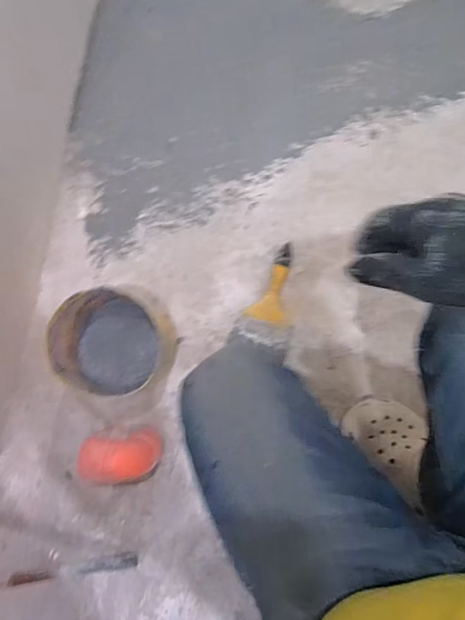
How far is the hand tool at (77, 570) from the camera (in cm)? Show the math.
Edge pixels: (0, 584), (137, 562)
Actual size across the view ≈ 20.8 cm
Size in pixels = √((137 − 0)² + (584 − 562)²) = 139 px
Focal length ≈ 430 px
Distance from the camera = focal length × actual size / size in pixels = 430 × 20.8 / 139 = 64.3 cm
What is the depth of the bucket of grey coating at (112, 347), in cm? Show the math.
Edge pixels: (46, 341), (178, 341)
Actual size across the view ≈ 21.1 cm
Size in pixels = 178 − 46 = 132 px
Distance from the camera = focal length × actual size / size in pixels = 430 × 21.1 / 132 = 68.7 cm
